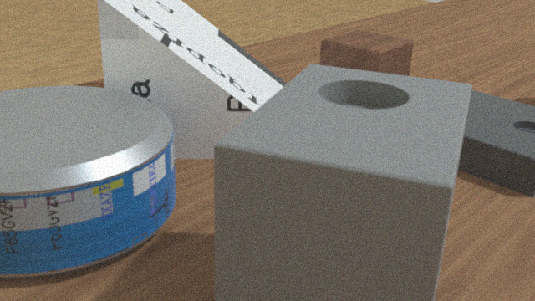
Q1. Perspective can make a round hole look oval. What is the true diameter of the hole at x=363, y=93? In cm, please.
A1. approx. 2.3 centimeters

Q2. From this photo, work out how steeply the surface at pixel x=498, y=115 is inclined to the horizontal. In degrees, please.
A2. approx. 0 deg

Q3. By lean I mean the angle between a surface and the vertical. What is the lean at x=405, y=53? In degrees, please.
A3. approx. 0 deg

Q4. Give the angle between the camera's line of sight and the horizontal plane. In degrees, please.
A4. approx. 24 deg

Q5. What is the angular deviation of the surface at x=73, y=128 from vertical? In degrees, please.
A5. approx. 90 deg

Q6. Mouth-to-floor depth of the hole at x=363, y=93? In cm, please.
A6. approx. 0.7 centimeters

